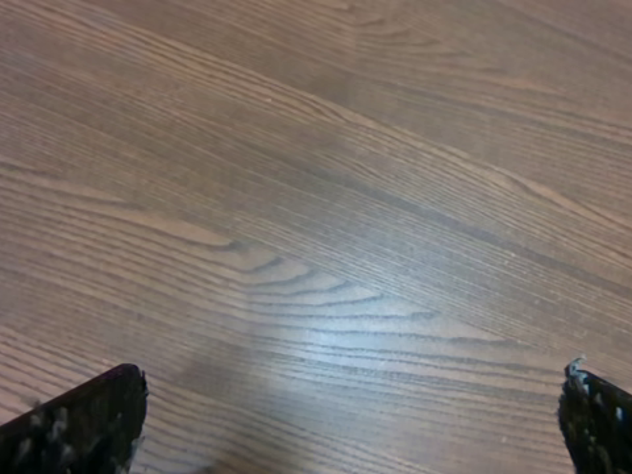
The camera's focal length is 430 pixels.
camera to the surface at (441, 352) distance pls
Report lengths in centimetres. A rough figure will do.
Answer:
36 cm
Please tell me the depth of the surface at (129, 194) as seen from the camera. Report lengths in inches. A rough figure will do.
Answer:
15 in
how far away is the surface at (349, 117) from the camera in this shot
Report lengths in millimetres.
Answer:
416 mm
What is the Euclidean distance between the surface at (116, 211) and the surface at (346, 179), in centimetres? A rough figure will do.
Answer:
20 cm
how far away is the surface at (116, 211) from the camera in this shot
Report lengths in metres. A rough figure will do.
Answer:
0.37 m
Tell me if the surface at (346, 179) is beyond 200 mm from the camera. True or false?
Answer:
true
